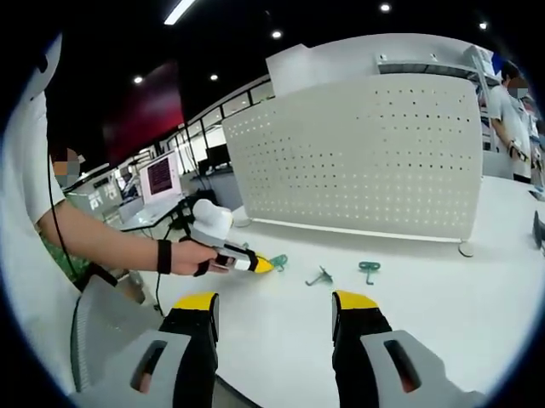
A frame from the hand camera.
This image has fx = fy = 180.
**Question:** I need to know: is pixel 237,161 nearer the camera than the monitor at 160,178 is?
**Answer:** Yes.

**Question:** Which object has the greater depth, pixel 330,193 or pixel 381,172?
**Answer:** Pixel 330,193.

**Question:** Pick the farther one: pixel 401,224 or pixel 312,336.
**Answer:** Pixel 401,224.

